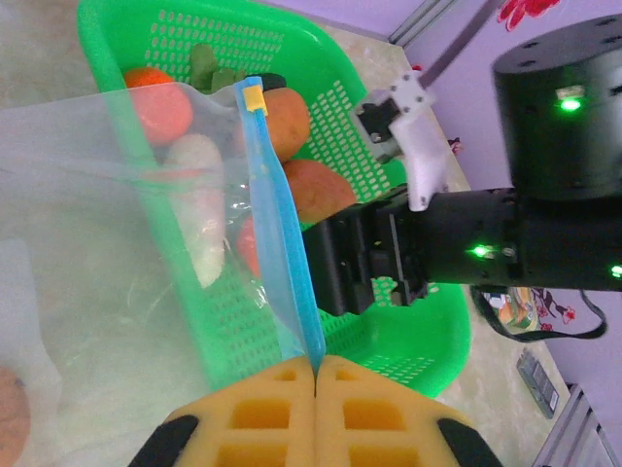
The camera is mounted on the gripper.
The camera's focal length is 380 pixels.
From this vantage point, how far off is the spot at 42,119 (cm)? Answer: approximately 27.6 cm
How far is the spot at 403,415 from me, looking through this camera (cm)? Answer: approximately 6.5 cm
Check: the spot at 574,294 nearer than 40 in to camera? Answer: yes
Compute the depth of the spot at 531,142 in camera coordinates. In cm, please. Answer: approximately 15.9 cm
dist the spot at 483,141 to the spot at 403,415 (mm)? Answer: approximately 747 mm
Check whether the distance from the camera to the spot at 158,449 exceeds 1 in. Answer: yes
